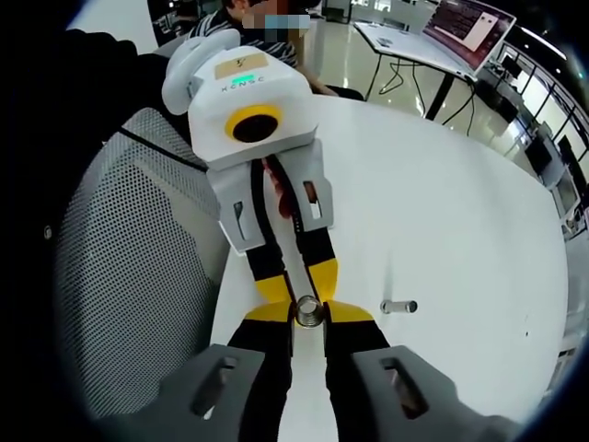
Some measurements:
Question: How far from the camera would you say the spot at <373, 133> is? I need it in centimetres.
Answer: 31.2 cm

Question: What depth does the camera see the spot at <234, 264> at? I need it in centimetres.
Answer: 21.5 cm

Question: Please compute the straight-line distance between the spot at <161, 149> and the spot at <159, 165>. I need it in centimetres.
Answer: 1.5 cm

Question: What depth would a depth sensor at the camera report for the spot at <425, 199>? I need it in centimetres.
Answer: 25.4 cm

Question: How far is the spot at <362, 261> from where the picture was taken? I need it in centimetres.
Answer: 21.7 cm

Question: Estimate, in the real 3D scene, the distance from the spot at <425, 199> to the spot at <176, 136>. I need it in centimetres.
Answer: 33.4 cm

